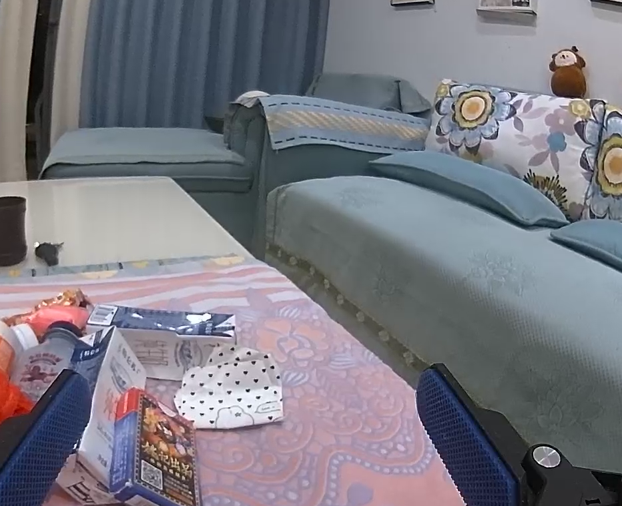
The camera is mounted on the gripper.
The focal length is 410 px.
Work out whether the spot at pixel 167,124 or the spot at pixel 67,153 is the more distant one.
The spot at pixel 167,124.
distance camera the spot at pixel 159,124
2.17 metres.
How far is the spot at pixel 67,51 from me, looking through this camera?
1.74 metres.
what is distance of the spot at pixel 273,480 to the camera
0.25 metres.
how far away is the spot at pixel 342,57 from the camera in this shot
2.36 metres.
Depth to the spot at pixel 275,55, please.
2.37 metres.
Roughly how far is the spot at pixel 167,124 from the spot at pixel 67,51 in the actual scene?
0.74 metres.
